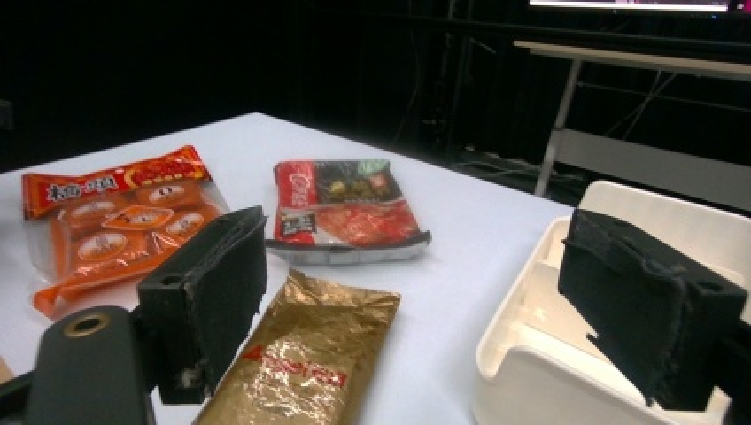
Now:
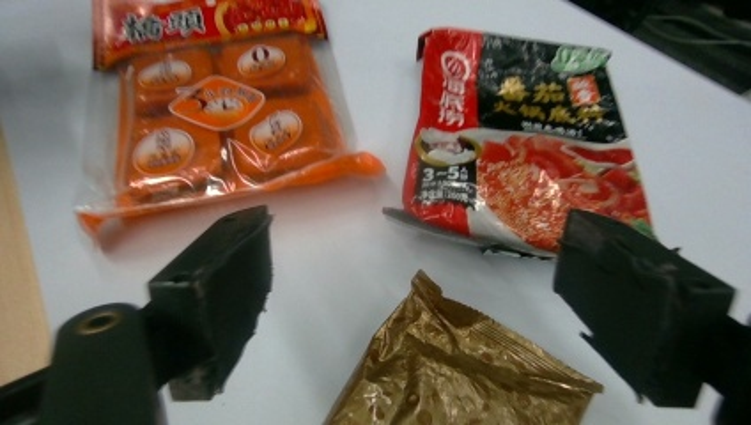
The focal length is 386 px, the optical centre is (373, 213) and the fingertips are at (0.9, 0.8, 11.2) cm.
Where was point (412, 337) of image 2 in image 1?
[292, 304]
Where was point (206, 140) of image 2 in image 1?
[134, 236]
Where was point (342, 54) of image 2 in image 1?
[223, 188]
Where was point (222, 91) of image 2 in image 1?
[140, 212]
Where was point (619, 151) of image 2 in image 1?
[399, 202]
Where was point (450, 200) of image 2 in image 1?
[301, 231]
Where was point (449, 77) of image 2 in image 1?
[296, 186]
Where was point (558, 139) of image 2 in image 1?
[366, 203]
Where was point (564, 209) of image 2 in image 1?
[367, 225]
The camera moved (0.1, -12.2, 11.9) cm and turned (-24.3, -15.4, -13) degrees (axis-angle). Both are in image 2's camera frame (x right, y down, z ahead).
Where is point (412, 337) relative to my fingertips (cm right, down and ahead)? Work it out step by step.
In image 1: (292, 304)
Lens distortion: small
With the camera's turn undone = (292, 304) rotated by (24.3, 15.4, 13) degrees = (398, 130)
Disparity in y = 130 - 337 = -207 px
Pixels from centre = 130 - 213 = -83 px
Depth = (focal length × move down - pixels from centre × move ahead) / disparity = (386 × (-12.2) - (-83) × 11.9) / (-207) = (-4709.2 - (-987.7)) / (-207) = -3721.5 / (-207) = 18.0 cm
Right of the camera = (x - centre x) × depth / focal length = (412 - 373) × 18.0 / 386 = 1.8 cm
Down from the camera = (y - centre y) × depth / focal length = (337 - 213) × 18.0 / 386 = 5.8 cm
Offset = (right, down, depth) - fingertips = (1.8, 5.8, 18.0) - (0.9, 0.8, 11.2) = (0.9, 5.0, 6.8) cm
Would closing now pinch that exact spot? no
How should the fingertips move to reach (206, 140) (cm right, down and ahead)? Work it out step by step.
In image 1: (134, 236)
Lens distortion: small
With the camera's turn undone = (134, 236) rotated by (24.3, 15.4, 13) degrees = (265, 30)
Disparity in y = 30 - 140 = -110 px
Pixels from centre = 30 - 213 = -183 px
Depth = (focal length × move down - pixels from centre × move ahead) / disparity = (386 × (-12.2) - (-183) × 11.9) / (-110) = (-4709.2 - (-2177.7)) / (-110) = -2531.5 / (-110) = 23.0 cm
Right of the camera = (x - centre x) × depth / focal length = (206 - 373) × 23.0 / 386 = -10.0 cm
Down from the camera = (y - centre y) × depth / focal length = (140 - 213) × 23.0 / 386 = -4.3 cm
Offset = (right, down, depth) - fingertips = (-10.0, -4.3, 23.0) - (0.9, 0.8, 11.2) = (-10.9, -5.1, 11.8) cm
Would closing now pinch that exact spot? no
